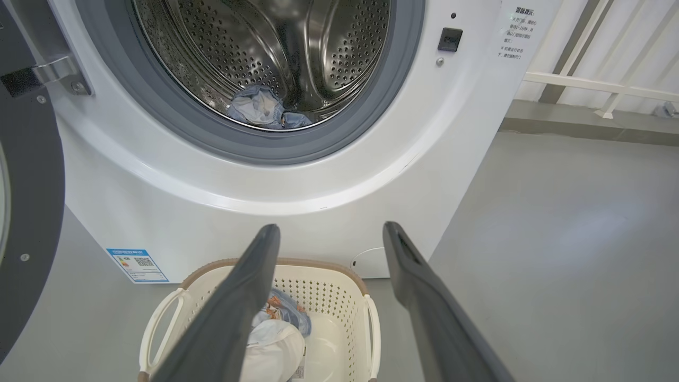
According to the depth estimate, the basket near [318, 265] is 43.2 centimetres from the camera.
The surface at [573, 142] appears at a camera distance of 113.8 centimetres.
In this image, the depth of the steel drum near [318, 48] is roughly 57.9 centimetres.
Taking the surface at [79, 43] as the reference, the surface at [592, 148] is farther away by 88.3 centimetres.
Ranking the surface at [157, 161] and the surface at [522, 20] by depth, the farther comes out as the surface at [157, 161].
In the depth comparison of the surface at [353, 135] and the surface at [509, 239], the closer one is the surface at [353, 135].
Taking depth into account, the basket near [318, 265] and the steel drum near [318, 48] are 46.7 centimetres apart.
